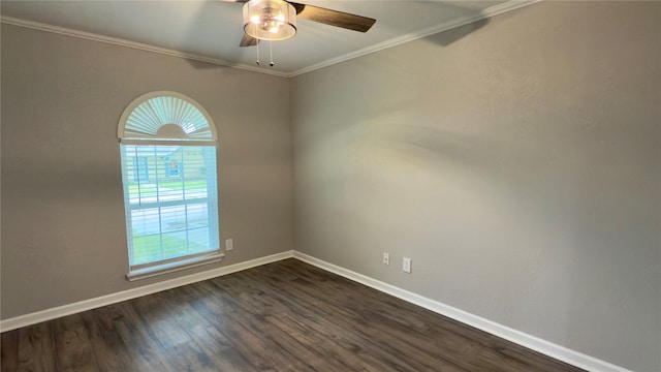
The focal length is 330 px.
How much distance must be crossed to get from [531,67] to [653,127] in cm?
75

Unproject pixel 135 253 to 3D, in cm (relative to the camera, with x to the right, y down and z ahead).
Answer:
(-190, 66, 319)

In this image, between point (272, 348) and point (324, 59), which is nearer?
point (272, 348)

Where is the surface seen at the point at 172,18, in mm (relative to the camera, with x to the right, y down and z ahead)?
(-1183, -1260, 2449)

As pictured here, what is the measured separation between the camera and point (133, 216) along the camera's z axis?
3.13 meters

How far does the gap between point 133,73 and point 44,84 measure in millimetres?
660

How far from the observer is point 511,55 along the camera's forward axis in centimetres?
227

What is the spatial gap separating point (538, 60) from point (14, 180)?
12.9 feet

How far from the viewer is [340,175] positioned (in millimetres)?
3664

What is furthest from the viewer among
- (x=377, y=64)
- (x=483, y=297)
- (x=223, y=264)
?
(x=223, y=264)

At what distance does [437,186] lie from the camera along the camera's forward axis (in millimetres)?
2768

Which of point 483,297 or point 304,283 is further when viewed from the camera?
point 304,283

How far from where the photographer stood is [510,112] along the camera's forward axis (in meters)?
2.31

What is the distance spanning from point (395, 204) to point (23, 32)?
3335 millimetres

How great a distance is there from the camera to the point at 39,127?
262cm

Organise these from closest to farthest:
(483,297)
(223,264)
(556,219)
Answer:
(556,219), (483,297), (223,264)

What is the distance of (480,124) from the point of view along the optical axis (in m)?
2.48

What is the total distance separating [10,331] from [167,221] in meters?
1.39

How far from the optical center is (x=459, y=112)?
2.59 m

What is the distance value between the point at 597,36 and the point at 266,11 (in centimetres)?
193

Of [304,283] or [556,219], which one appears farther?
[304,283]

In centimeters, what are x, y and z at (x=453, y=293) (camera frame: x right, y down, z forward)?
(103, 90, 273)

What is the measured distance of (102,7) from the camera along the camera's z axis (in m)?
2.28
